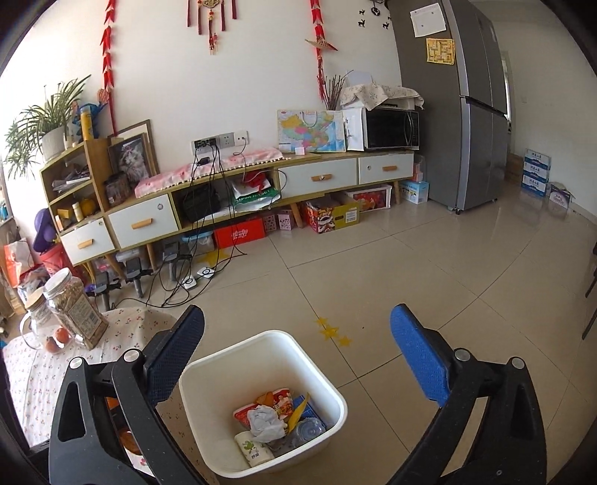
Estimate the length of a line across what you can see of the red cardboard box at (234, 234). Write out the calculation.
True size ~ 27.7 cm
Endpoints: (215, 240), (263, 226)
Size in pixels = sqrt((263 - 215)**2 + (240 - 226)**2) = 50 px
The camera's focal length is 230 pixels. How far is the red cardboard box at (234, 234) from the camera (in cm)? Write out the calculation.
Depth = focal length * true size / size in pixels = 230 * 27.7 / 50 = 127.4 cm
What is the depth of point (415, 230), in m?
1.19
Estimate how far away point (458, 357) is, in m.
0.06
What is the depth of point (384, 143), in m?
1.21
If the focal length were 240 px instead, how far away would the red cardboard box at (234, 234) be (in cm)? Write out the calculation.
Depth = focal length * true size / size in pixels = 240 * 27.7 / 50 = 133.0 cm
